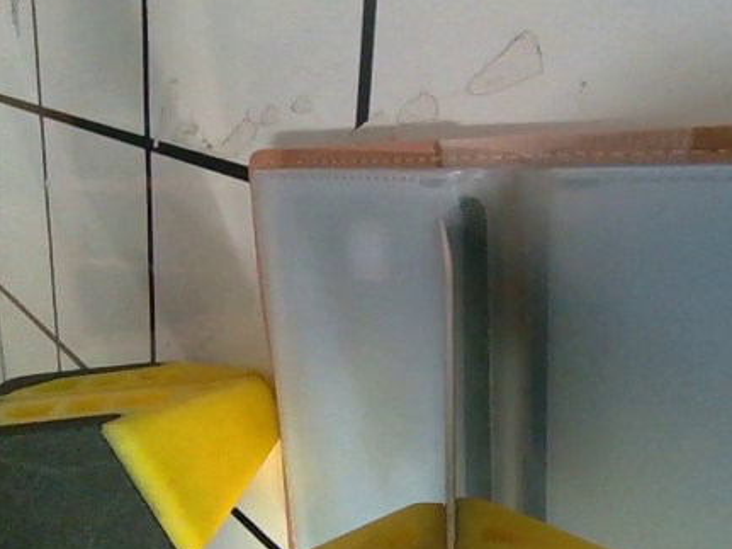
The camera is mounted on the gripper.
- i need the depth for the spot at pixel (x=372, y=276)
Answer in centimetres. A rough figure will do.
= 13
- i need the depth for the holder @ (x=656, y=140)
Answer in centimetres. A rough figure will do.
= 9
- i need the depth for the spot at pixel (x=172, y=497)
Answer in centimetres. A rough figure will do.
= 14
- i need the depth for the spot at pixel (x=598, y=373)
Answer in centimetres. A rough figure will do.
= 10
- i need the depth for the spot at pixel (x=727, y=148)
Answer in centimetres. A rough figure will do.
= 8
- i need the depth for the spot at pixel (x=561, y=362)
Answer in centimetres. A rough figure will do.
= 10
